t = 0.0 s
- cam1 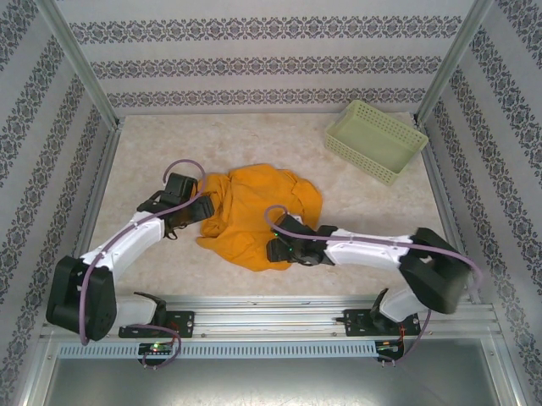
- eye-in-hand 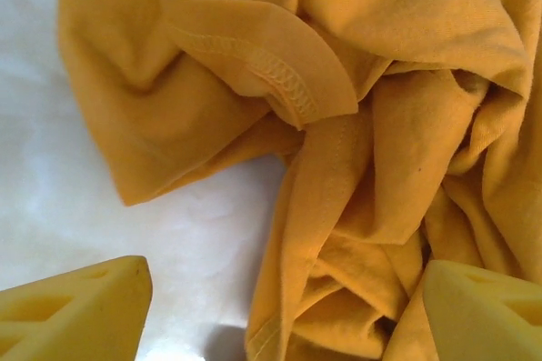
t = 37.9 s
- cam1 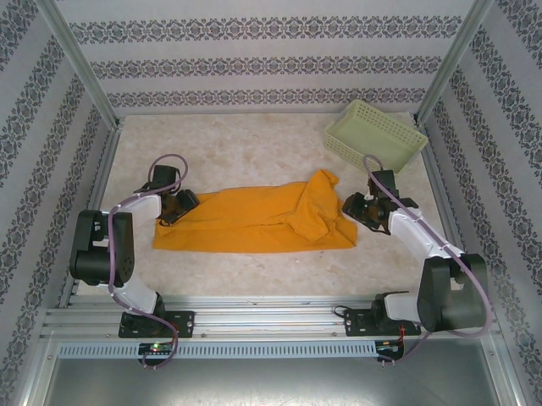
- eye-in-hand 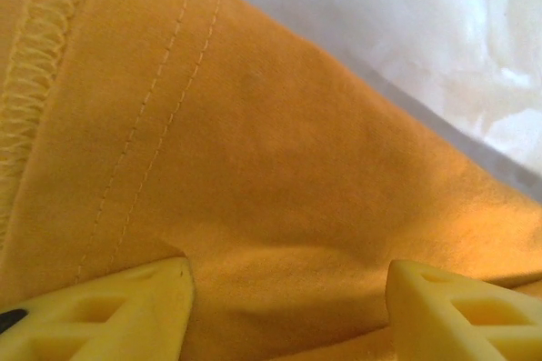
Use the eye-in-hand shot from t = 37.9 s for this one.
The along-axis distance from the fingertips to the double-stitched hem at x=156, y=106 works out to 0.8 cm.
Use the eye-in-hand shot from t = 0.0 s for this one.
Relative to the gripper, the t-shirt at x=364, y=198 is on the right.
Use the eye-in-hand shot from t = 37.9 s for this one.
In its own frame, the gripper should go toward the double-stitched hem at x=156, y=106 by 3.1 cm left and 4.4 cm up.
